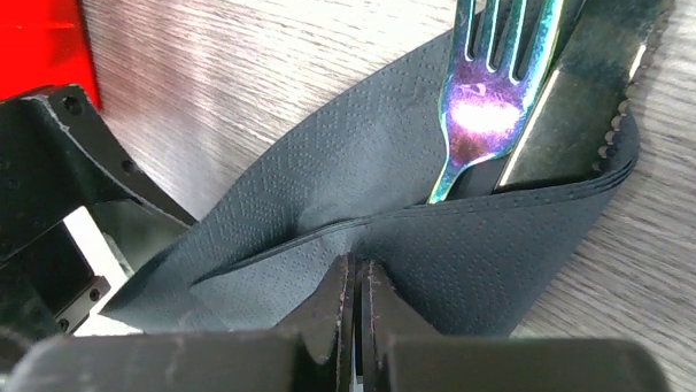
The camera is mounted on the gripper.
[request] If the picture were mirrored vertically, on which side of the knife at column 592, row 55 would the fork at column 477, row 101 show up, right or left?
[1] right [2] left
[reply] [2]
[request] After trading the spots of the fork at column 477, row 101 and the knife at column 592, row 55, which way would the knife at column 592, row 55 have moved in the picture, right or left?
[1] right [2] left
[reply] [2]
